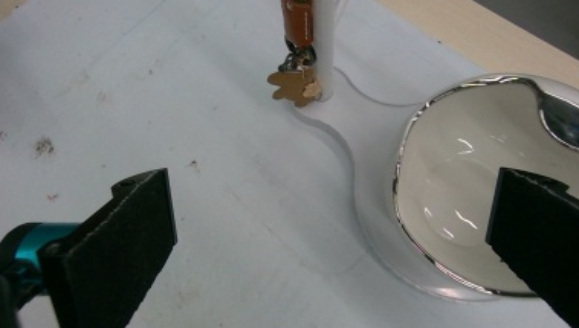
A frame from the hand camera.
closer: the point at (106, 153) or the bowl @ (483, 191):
The bowl @ (483, 191).
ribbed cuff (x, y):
Not in view.
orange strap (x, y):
(298, 22)
